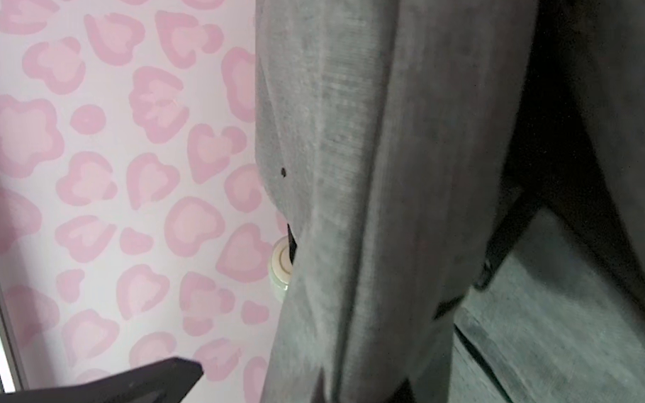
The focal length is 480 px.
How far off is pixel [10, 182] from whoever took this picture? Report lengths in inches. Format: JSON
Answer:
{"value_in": 22.5}
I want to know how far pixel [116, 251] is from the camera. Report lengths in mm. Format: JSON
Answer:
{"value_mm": 615}
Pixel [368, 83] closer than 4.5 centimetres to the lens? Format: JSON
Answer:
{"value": false}
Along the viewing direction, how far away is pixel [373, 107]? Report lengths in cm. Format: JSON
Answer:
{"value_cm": 7.0}
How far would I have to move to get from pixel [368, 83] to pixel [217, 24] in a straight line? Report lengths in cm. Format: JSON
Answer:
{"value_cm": 56.5}
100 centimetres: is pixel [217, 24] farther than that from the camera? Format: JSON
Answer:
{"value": false}
